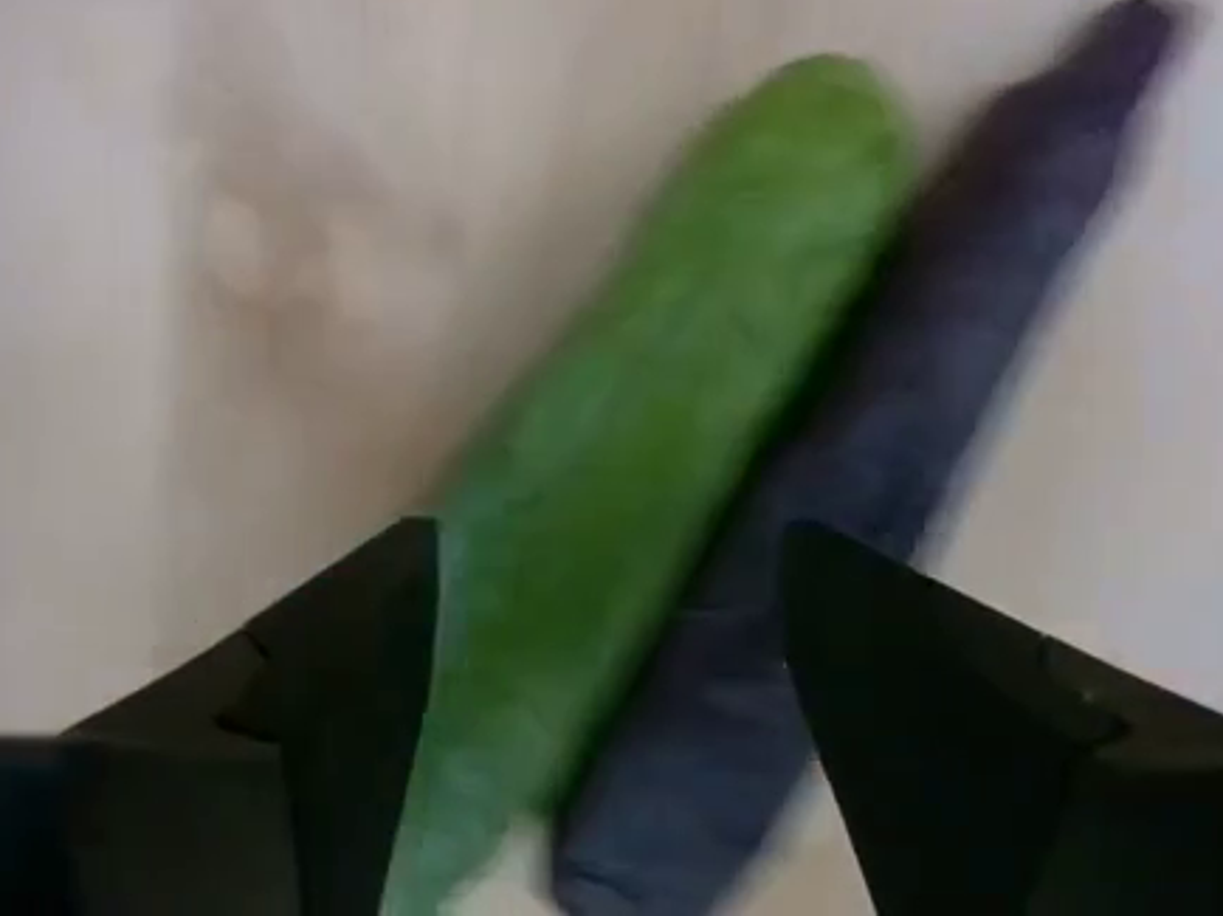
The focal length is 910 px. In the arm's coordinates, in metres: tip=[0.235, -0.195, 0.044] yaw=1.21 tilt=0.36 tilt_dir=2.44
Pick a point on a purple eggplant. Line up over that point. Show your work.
Purple eggplant: pixel (697, 765)
Where the gripper would land: (568, 543)
Gap right in the image ≈ 0.021 m
Gap up in the image ≈ -0.036 m
Image right, in the arm's axes = (cos(yaw), sin(yaw)) = (cos(1.21), sin(1.21)) = (0.353, 0.936)
Image up, in the arm's axes = (-sin(yaw), cos(yaw)) = (-0.936, 0.353)
Move = gap right × image right + gap up × image up = 0.021 × (0.353, 0.936) + (-0.036) × (-0.936, 0.353) = (0.041, 0.007) m
Goal = tip + move = (0.235, -0.195) + (0.041, 0.007) = (0.276, -0.188) m
Length of the move = √(0.041² + 0.007²) = 0.042 m
Lined up to begin with (within 0.02 m)? 0.042 ≥ 0.02, so no
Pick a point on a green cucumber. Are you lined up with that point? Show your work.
Green cucumber: pixel (604, 463)
Where the gripper would land: (568, 543)
Gap right in the image ≈ 0.005 m
Gap up in the image ≈ 0.013 m
Image right, in the arm's axes = (cos(yaw), sin(yaw)) = (cos(1.21), sin(1.21)) = (0.353, 0.936)
Image up, in the arm's axes = (-sin(yaw), cos(yaw)) = (-0.936, 0.353)
Move = gap right × image right + gap up × image up = 0.005 × (0.353, 0.936) + 0.013 × (-0.936, 0.353) = (-0.010, 0.009) m
Goal = tip + move = (0.235, -0.195) + (-0.010, 0.009) = (0.225, -0.186) m
Length of the move = √((-0.010)² + 0.009²) = 0.013 m
Lined up (within 0.02 m)? 0.013 < 0.02, so yes
